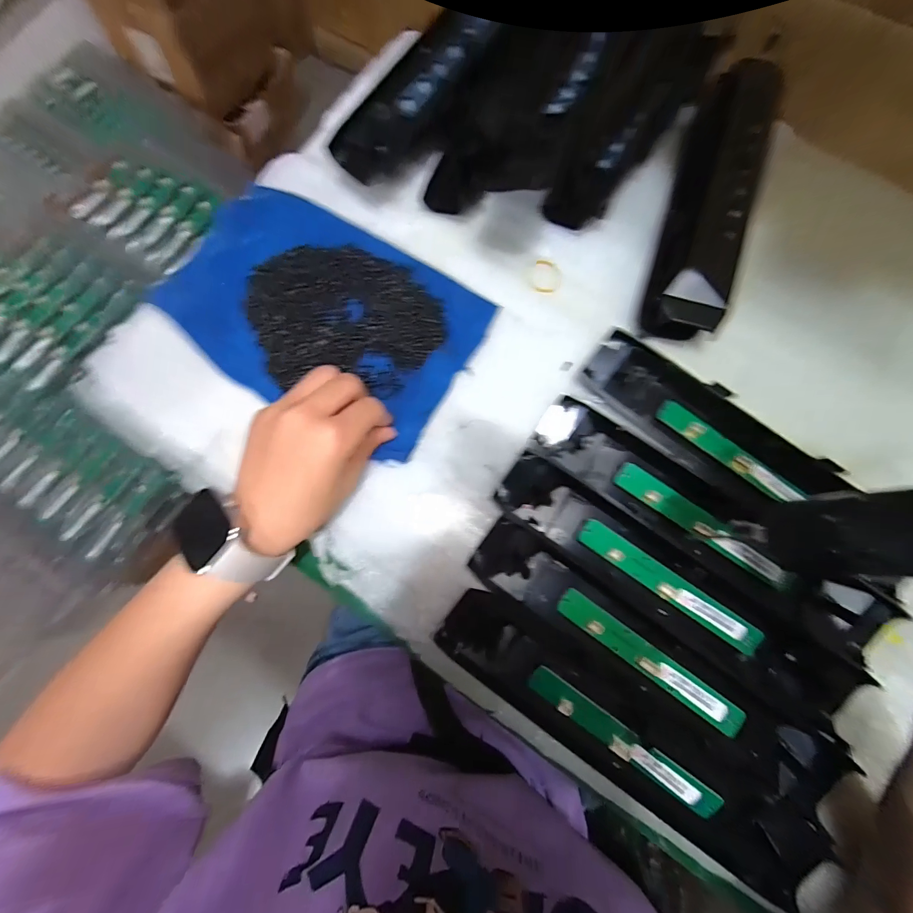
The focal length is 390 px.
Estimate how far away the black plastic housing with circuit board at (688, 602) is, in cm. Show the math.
Edge pixels: (510, 469), (875, 683)
True span: about 30.6 cm
Apparent span = sqrt((875 - 510)^2 + (683 - 469)^2) = 423 px
Distance = focal length * true span / apparent span = 390 * 30.6 / 423 = 28.2 cm
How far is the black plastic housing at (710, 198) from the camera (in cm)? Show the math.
Edge pixels: (747, 58), (676, 340)
True span: about 24.2 cm
Apparent span = sqrt((747 - 676)^2 + (340 - 58)^2) = 291 px
Distance = focal length * true span / apparent span = 390 * 24.2 / 291 = 32.4 cm
